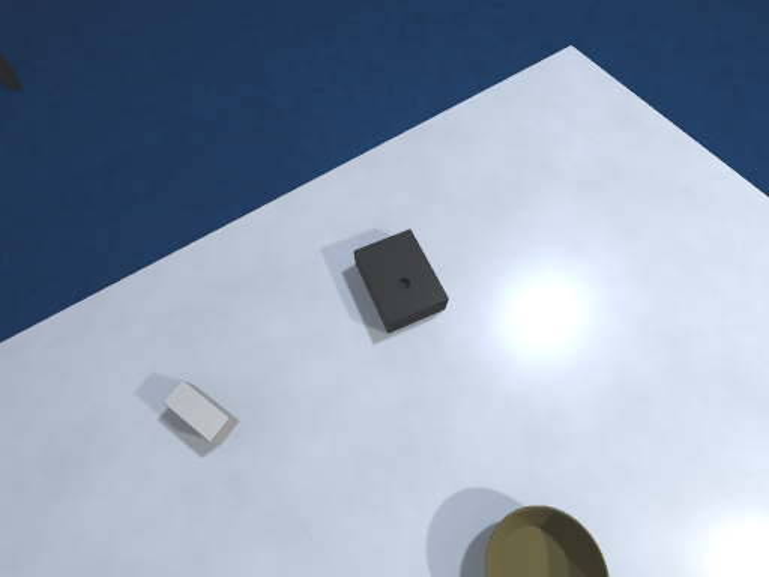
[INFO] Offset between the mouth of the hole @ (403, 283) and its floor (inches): 0.2
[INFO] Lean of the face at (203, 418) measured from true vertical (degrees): 90
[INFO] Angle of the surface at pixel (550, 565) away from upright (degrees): 90
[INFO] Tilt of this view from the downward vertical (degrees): 24
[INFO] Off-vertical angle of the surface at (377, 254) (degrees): 90
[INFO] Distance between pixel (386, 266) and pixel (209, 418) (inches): 7.7
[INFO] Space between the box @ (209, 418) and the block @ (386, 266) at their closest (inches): 5.8
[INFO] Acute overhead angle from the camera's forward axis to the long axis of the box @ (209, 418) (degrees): 54
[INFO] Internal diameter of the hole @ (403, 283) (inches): 0.5
